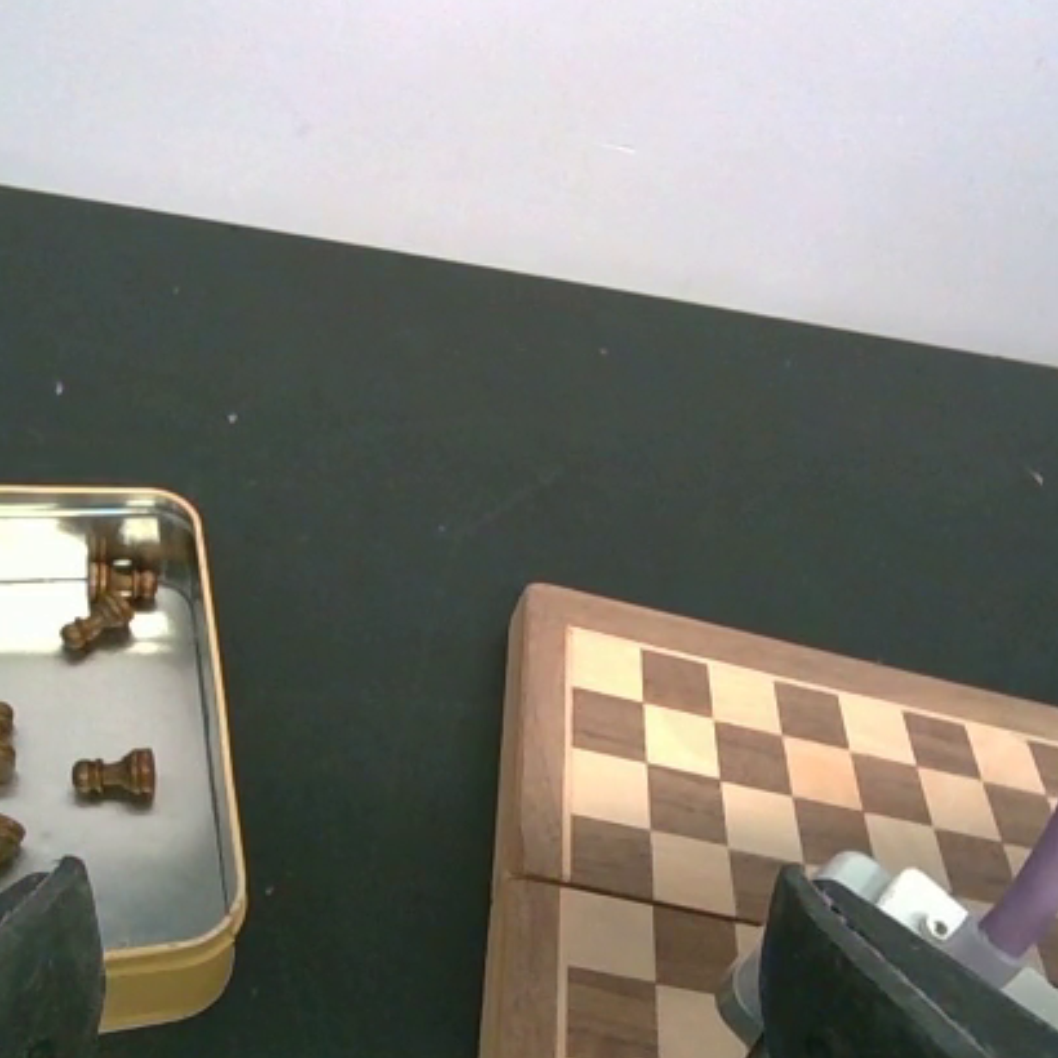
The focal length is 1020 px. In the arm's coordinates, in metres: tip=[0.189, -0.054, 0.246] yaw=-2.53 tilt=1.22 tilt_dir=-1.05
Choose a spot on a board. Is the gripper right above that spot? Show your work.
Board: at (687, 757)
Spot straight below the gripper: below the picture
Error right in the picture ~ 0.153 m
Error up in the picture ~ 0.186 m
Picture right, in the arm's axes = (cos(yaw), sin(yaw)) = (cos(-2.53), sin(-2.53)) = (-0.819, -0.574)
Picture up, in the arm's axes = (-sin(yaw), cos(yaw)) = (0.574, -0.819)
Move = error right * picture right + error up * picture up = 0.153 * (-0.819, -0.574) + 0.186 * (0.574, -0.819) = (-0.019, -0.240) m
New position = tip + move = (0.189, -0.054) + (-0.019, -0.240) = (0.170, -0.294) m
Length of the move = sqrt((-0.019)**2 + (-0.240)**2) = 0.241 m
Lined up (within 0.02 m)? 0.241 >= 0.02, so no
